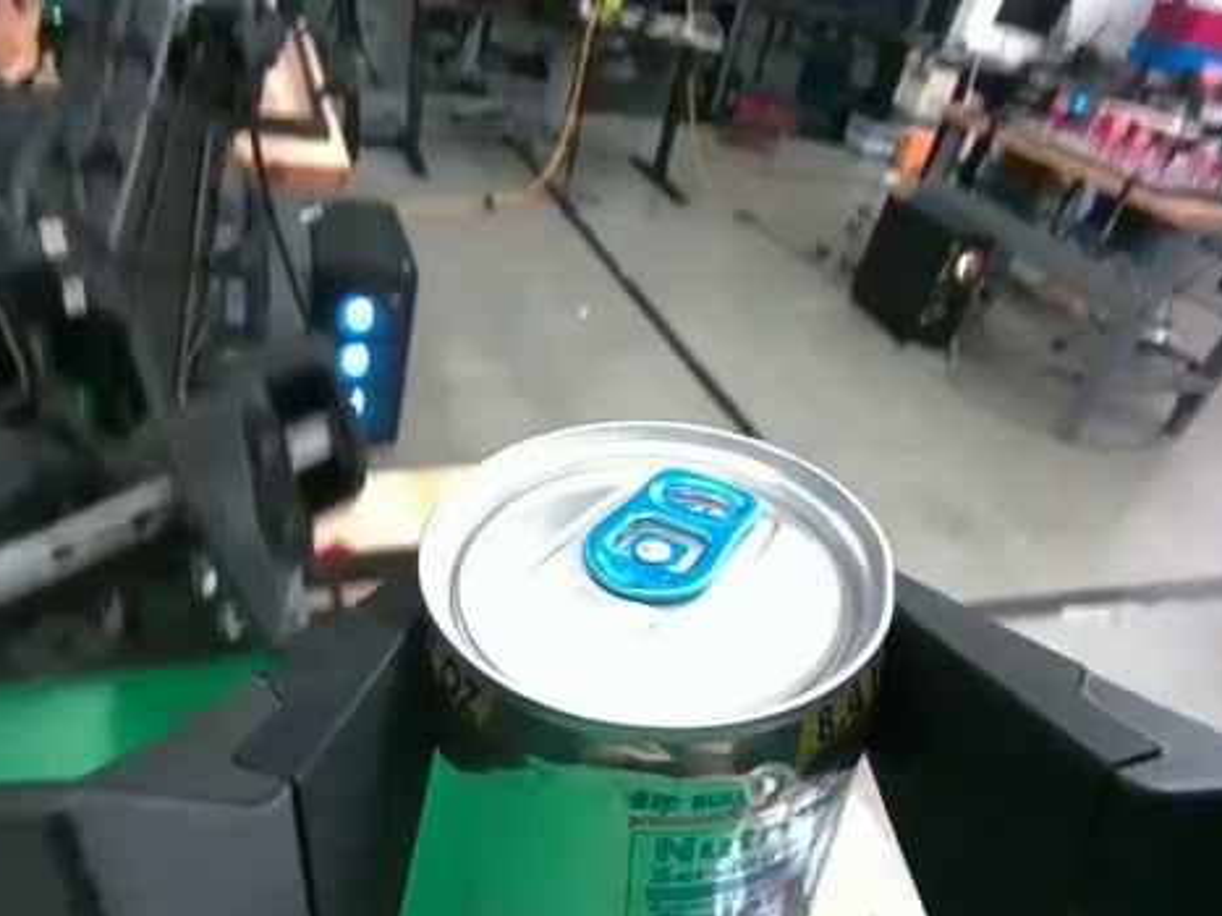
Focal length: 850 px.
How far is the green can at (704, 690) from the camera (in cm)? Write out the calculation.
True span ≈ 4.3 cm
Edge pixels: (435, 677), (871, 699)
Span in the image = sqrt((871 - 435)^2 + (699 - 677)^2) = 437 px
Depth = focal length * true span / span in the image = 850 * 4.3 / 437 = 8.4 cm
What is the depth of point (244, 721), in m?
0.07
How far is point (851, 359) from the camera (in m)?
3.07
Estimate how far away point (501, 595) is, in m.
0.09
